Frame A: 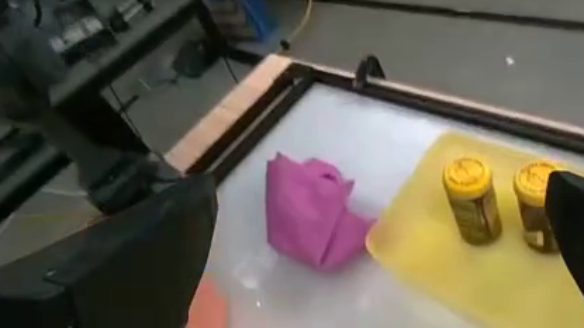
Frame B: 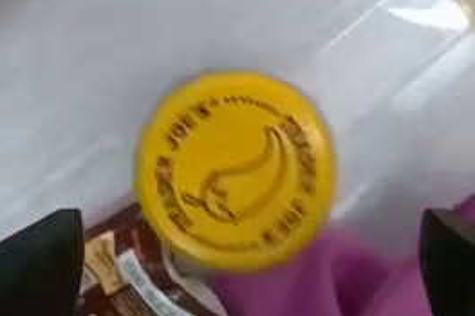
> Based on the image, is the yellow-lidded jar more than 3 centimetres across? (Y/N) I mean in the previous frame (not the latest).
Y
